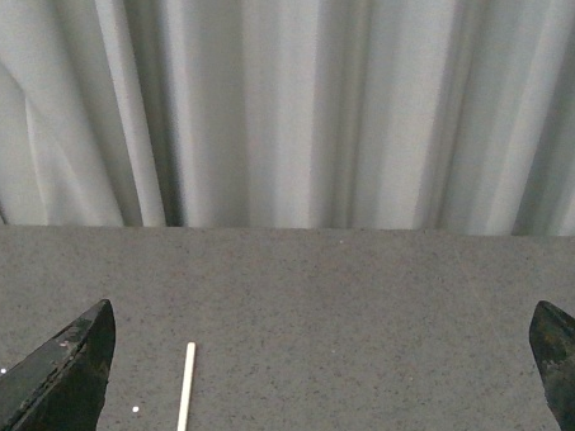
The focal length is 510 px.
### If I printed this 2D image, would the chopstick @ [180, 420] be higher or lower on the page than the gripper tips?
Lower.

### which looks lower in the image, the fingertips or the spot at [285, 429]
The spot at [285, 429].

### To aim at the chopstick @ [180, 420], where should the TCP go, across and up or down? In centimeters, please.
8.0 cm to the left, then 28.2 cm down.

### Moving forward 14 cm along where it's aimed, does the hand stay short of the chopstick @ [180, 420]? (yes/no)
Yes.

